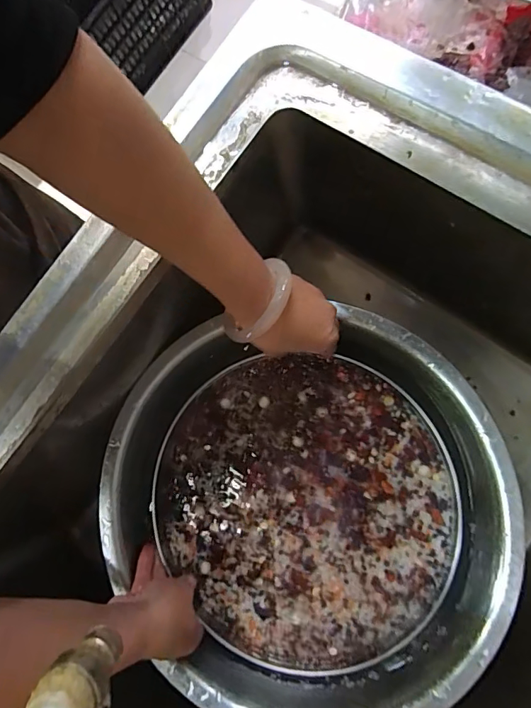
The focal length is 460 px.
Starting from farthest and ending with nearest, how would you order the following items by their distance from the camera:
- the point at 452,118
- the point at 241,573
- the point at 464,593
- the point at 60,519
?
1. the point at 60,519
2. the point at 241,573
3. the point at 464,593
4. the point at 452,118

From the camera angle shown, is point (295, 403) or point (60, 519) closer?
point (295, 403)

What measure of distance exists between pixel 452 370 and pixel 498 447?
74mm

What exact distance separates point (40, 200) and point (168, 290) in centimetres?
25.2

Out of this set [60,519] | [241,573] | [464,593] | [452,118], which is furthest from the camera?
[60,519]

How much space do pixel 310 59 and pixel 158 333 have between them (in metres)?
0.268

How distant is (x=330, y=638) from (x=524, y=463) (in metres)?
0.264

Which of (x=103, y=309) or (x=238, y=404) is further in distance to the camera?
(x=238, y=404)

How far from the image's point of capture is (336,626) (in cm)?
46.4

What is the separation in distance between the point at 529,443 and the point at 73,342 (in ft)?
1.526

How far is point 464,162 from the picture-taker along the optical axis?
1.055 feet

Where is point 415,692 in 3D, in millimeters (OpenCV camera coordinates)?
(121, 276, 408)

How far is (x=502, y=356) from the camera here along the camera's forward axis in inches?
20.38

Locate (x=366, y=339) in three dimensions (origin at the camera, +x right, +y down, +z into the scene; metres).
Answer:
(0.097, -0.016, 0.457)

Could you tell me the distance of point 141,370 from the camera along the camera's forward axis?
45.3 centimetres

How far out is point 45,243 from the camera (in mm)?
509

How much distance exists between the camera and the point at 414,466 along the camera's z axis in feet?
1.551

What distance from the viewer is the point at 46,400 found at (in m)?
0.352

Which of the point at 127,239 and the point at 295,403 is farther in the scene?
the point at 295,403

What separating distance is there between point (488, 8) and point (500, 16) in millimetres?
17

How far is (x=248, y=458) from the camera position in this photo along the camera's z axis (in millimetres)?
490

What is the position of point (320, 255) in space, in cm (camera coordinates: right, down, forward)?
(6.6, -12.4, 56.9)

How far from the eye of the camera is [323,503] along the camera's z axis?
47.7 centimetres
